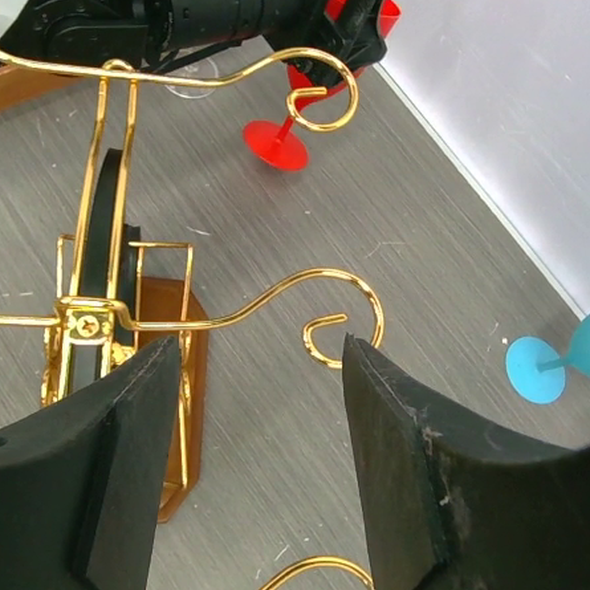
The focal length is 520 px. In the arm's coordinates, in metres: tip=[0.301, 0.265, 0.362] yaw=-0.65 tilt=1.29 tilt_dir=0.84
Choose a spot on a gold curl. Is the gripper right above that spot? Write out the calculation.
Gold curl: pixel (96, 73)
Where the gripper would land: (165, 458)
Error right in the picture ≈ -0.067 m
Error up in the picture ≈ 0.155 m
Picture right, in the arm's axes = (cos(yaw), sin(yaw)) = (cos(-0.65), sin(-0.65)) = (0.796, -0.605)
Picture up, in the arm's axes = (-sin(yaw), cos(yaw)) = (0.605, 0.796)
Move = error right × picture right + error up × picture up = -0.067 × (0.796, -0.605) + 0.155 × (0.605, 0.796) = (0.040, 0.164) m
Goal = tip + move = (0.301, 0.265) + (0.040, 0.164) = (0.341, 0.429) m
Distance to move = √(0.040² + 0.164²) = 0.169 m
Lined up (within 0.02 m)? 0.169 ≥ 0.02, so no
